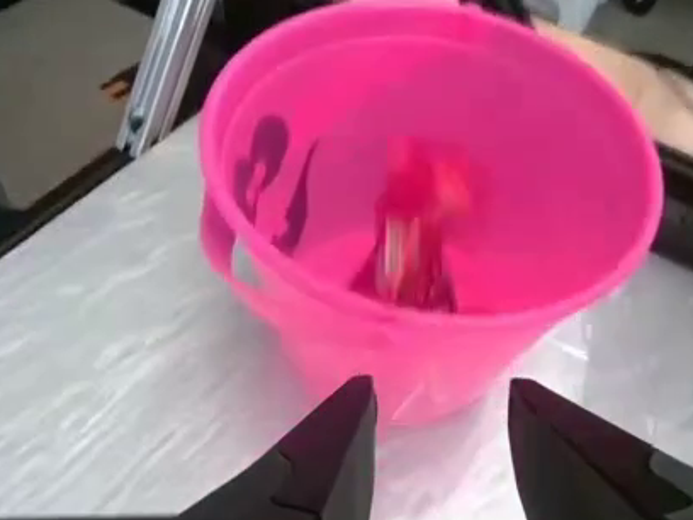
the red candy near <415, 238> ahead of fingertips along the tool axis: 0.152 metres.
